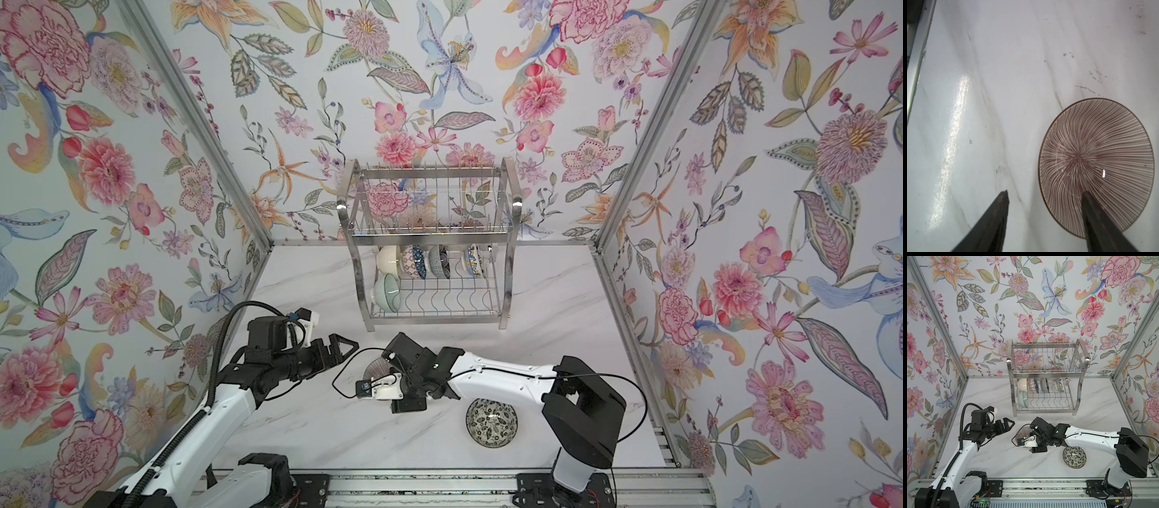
Distance from the jaw tips to the mauve ribbed bowl at 1095,161 along the approach axis?
7.2 centimetres.
Figure out whether the mauve ribbed bowl at 1095,161 lies left or right of the hand.
Right.
